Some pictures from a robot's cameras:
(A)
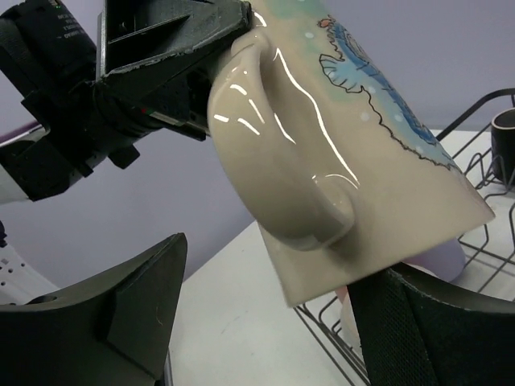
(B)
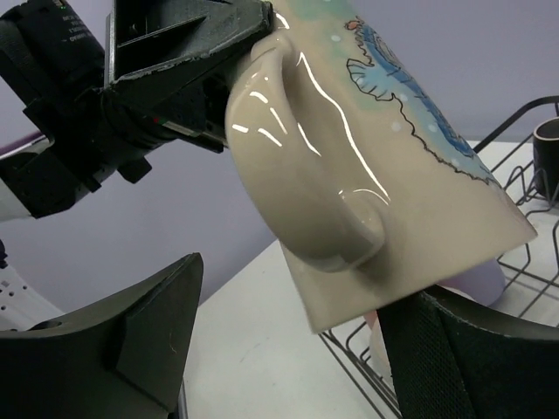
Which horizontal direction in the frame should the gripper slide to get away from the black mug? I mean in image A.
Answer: left
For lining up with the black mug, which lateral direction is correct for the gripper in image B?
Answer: right
